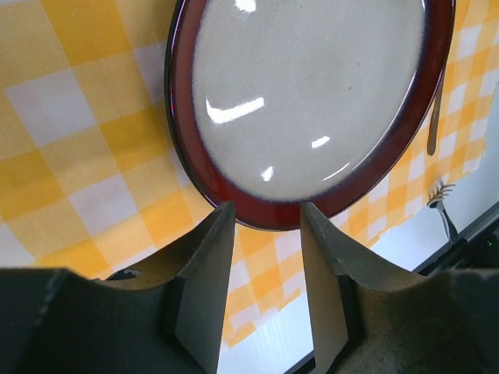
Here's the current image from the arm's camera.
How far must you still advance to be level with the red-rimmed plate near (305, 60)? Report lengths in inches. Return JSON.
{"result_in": 3.4}

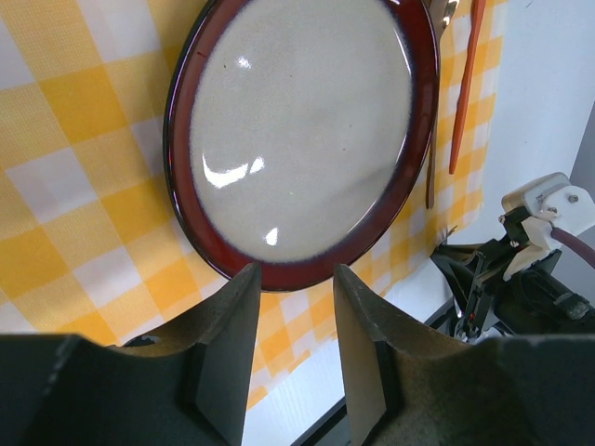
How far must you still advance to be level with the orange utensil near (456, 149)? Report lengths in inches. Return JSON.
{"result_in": 7.8}

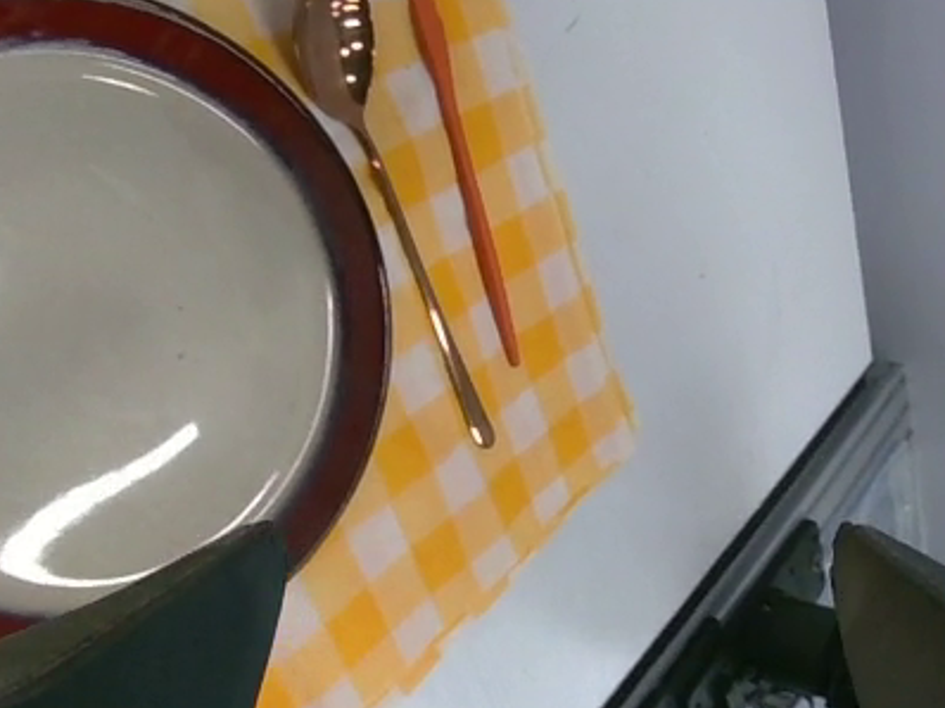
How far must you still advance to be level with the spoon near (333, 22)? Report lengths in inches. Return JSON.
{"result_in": 9.1}

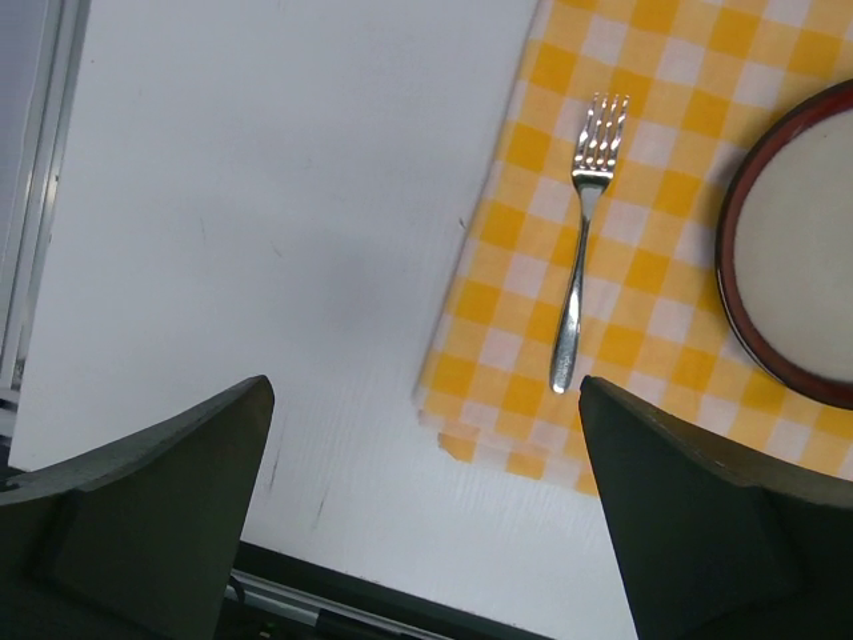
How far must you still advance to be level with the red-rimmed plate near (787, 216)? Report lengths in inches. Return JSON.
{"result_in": 6.9}

